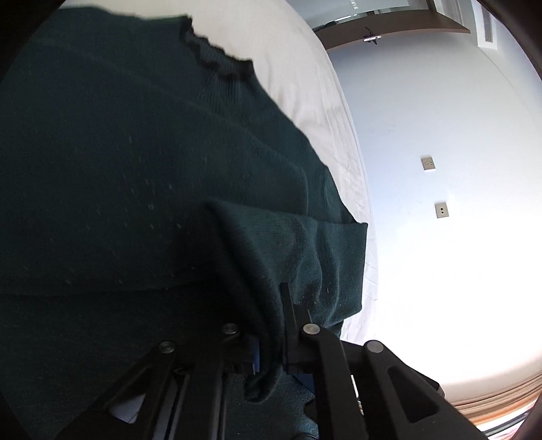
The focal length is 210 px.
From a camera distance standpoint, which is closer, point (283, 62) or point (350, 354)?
point (350, 354)

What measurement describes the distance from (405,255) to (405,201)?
1.008 feet

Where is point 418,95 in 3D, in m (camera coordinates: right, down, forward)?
(0.957, -0.891, 0.866)

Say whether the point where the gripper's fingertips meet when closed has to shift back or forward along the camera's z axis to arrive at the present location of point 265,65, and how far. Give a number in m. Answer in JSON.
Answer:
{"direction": "forward", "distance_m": 0.062}

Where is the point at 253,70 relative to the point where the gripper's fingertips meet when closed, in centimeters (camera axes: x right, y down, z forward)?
(-1.6, -18.2, 1.5)

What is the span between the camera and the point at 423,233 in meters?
0.929

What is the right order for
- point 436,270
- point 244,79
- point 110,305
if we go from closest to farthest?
point 110,305 → point 244,79 → point 436,270

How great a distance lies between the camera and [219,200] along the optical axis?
9.9 cm

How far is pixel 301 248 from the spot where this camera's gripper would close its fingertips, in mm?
32

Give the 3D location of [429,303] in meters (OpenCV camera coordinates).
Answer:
(0.911, 0.405, 0.889)

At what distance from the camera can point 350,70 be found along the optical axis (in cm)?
113.2

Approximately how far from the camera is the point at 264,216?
117mm

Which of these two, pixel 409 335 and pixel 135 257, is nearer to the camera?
pixel 135 257

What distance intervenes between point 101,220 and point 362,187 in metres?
0.490

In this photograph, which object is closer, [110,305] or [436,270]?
[110,305]

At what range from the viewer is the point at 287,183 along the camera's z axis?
0.519 ft

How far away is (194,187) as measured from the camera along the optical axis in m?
0.095

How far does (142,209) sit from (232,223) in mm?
42

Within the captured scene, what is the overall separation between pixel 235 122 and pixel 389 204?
45.91 inches

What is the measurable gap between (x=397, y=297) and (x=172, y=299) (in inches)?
49.47

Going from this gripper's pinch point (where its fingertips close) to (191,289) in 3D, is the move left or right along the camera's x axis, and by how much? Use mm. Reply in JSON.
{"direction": "left", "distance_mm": 38}

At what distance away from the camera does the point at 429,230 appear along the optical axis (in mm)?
909

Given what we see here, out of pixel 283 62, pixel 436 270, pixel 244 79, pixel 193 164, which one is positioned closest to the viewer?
pixel 193 164

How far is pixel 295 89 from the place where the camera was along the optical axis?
0.825ft

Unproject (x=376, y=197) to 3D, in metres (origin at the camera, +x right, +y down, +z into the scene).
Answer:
(0.620, -0.208, 1.096)

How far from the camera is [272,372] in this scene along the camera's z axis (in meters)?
0.084

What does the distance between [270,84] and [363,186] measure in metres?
0.343
